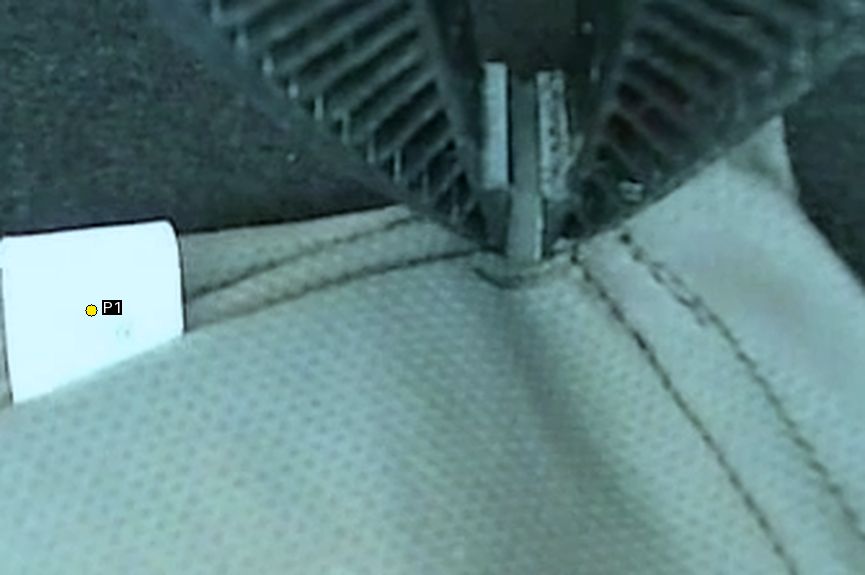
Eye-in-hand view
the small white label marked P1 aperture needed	0.025 m
